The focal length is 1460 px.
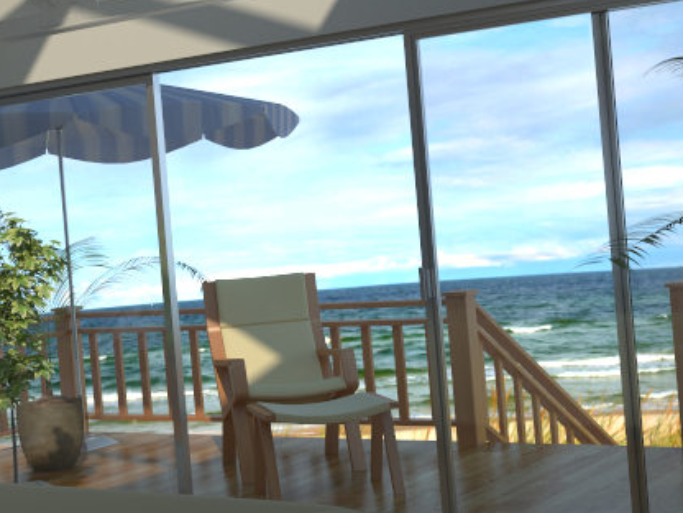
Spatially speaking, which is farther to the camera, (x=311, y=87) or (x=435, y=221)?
(x=311, y=87)

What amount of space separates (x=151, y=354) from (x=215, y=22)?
4.97 feet

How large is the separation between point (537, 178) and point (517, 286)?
0.41 meters

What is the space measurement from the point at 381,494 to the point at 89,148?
81.2 inches

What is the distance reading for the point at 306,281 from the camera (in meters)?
8.06

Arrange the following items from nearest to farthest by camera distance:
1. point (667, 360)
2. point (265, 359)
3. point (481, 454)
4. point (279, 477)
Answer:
point (667, 360), point (481, 454), point (279, 477), point (265, 359)

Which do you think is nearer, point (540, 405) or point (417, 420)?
point (540, 405)

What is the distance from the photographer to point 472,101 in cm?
554

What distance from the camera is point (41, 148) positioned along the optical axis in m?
6.72

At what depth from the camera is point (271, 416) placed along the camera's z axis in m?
6.52

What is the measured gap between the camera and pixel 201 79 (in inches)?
499

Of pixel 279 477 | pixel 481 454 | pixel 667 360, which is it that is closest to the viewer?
pixel 667 360

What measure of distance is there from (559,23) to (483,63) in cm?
32

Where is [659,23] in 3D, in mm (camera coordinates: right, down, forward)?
(1093, -806, 5160)

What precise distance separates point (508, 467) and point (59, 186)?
8.15ft

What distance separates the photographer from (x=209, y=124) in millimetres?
7745

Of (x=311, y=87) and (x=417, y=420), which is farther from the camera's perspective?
(x=311, y=87)

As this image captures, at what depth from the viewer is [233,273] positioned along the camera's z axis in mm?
12722

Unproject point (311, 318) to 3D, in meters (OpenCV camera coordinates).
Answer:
(-0.17, 0.34, 8.03)

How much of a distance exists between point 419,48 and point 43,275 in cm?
223

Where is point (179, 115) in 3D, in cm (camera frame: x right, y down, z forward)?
(-85, -74, 763)

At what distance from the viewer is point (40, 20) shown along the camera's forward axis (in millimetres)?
6578

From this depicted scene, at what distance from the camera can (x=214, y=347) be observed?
783 cm
